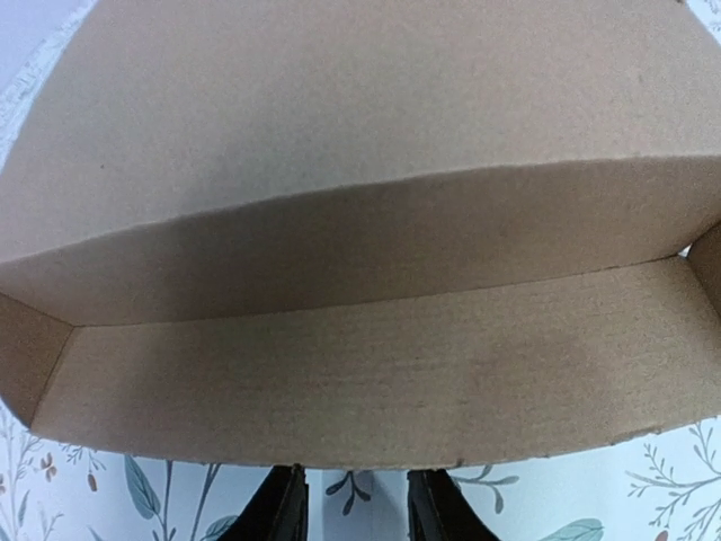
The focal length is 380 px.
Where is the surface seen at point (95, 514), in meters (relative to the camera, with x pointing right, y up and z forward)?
(-0.114, -0.108, 0.115)

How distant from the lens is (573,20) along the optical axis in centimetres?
6.9

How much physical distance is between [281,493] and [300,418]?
23 millimetres

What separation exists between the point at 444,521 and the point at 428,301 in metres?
0.06

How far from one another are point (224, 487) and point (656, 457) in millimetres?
145

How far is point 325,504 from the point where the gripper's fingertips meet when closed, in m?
0.03

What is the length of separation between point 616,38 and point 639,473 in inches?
4.92

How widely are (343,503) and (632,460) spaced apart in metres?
0.09

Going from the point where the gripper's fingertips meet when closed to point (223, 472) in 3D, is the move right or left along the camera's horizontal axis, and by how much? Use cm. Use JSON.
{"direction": "left", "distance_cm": 4.7}

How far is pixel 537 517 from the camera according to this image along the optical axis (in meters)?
0.09

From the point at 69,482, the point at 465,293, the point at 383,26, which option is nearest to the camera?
the point at 383,26

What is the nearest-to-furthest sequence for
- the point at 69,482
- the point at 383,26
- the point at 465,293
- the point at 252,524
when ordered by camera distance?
1. the point at 252,524
2. the point at 383,26
3. the point at 465,293
4. the point at 69,482

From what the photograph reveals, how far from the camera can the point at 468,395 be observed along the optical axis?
8.4 cm

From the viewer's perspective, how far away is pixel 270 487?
0.07m

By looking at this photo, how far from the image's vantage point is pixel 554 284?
94 millimetres

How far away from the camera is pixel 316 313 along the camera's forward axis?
0.345ft

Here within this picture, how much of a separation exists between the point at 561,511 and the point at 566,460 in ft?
0.06

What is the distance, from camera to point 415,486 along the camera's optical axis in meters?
0.09

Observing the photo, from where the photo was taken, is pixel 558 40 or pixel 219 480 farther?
pixel 219 480

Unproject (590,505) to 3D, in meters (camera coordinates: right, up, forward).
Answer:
(0.072, -0.075, 0.088)

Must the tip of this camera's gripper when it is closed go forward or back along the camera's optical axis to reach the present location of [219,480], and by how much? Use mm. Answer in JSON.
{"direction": "forward", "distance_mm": 21}

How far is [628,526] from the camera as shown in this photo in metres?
0.08

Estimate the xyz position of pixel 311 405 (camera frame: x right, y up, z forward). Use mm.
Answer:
(-11, -35, 91)

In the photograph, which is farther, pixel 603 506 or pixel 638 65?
pixel 603 506

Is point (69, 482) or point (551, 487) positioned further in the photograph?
point (69, 482)

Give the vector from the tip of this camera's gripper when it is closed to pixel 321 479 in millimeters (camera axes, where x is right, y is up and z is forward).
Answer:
(-12, -15, 16)

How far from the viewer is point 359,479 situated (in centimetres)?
10.6
